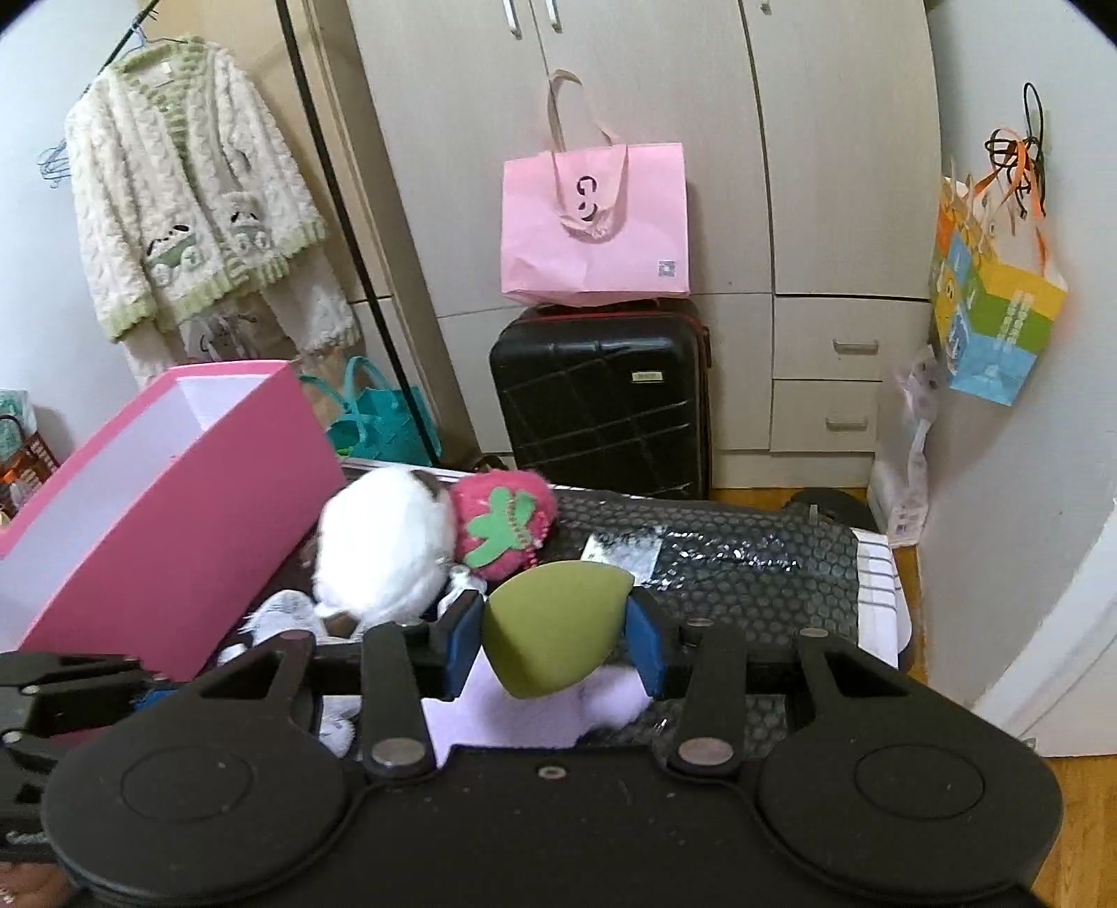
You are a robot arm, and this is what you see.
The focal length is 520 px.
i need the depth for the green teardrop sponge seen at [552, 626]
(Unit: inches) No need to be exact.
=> 5 inches
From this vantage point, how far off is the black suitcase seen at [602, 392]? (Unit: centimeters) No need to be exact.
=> 83 centimeters
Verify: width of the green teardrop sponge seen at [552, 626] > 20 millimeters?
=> Yes
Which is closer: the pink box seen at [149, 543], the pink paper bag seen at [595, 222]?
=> The pink box
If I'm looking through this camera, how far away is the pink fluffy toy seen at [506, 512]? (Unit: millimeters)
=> 272 millimeters
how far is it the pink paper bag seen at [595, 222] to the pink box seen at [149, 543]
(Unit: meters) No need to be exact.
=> 0.76 meters
